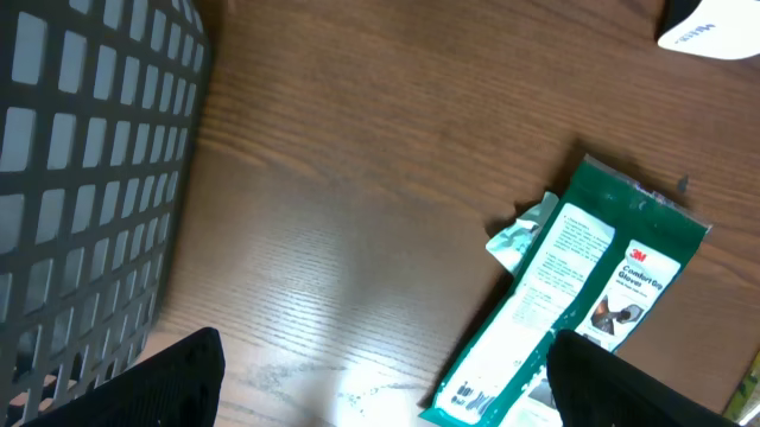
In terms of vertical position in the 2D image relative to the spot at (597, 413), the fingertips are further up.
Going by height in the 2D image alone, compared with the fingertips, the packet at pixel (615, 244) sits higher.
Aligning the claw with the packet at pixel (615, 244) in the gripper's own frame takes 21 centimetres right and 10 centimetres down.
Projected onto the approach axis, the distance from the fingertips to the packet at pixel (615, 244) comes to 22 centimetres.
